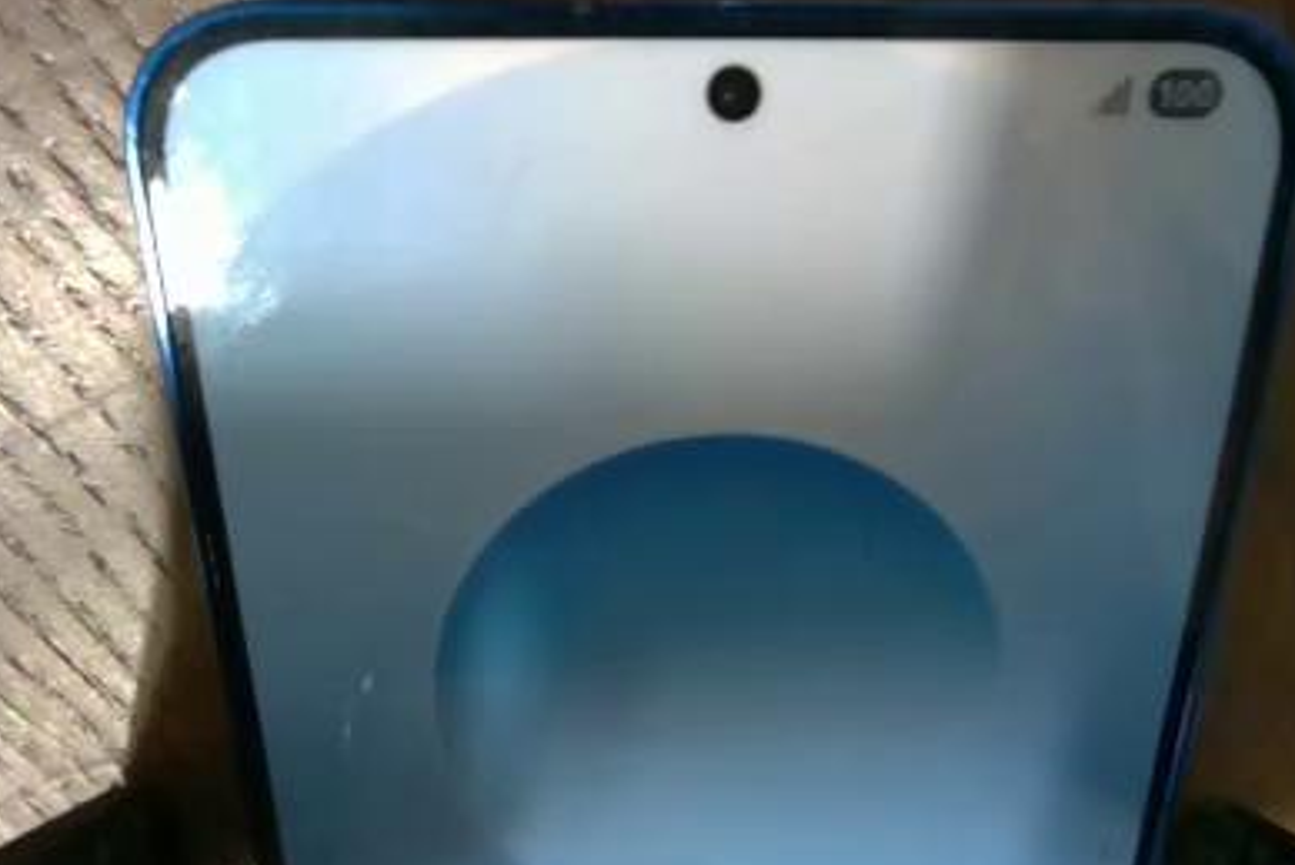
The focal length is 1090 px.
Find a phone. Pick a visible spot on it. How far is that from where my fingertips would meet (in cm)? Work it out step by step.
Where the fingertips would meet: pixel (670, 854), depth ≈ 9.5 cm
Phone: pixel (719, 318), depth ≈ 7.8 cm
Forward = object depth - fingertip depth = 7.8 - 9.5 = -1.7 cm
Right of the fingertips ≈ 0.4 cm
Down from the fingertips ≈ -4.5 cm
Total distance = √(forward² + right² + down²) = √((-1.7)² + 0.4² + (-4.5)²) = 4.8 cm
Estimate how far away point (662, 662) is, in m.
0.088
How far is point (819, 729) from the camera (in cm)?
9.1
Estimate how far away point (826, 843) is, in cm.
9.6
